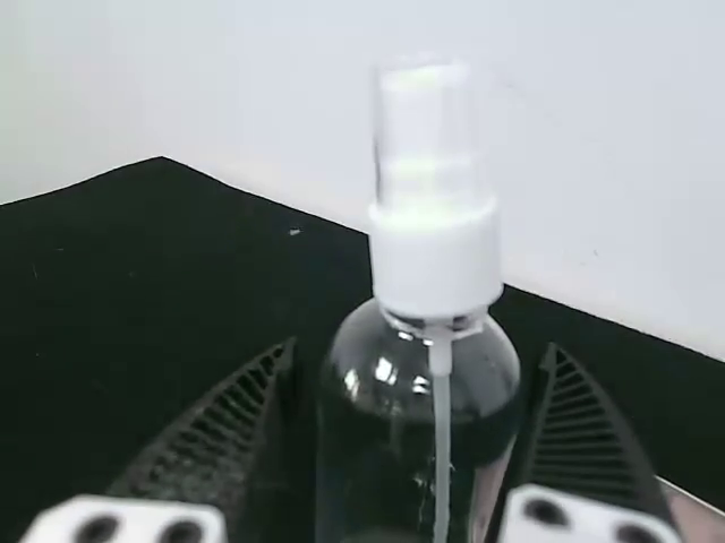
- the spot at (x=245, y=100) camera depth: 37.7 cm.
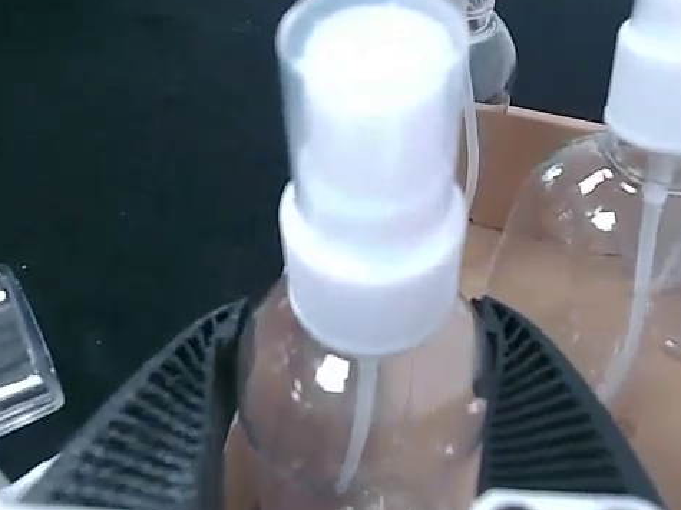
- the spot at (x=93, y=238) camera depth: 21.1 cm.
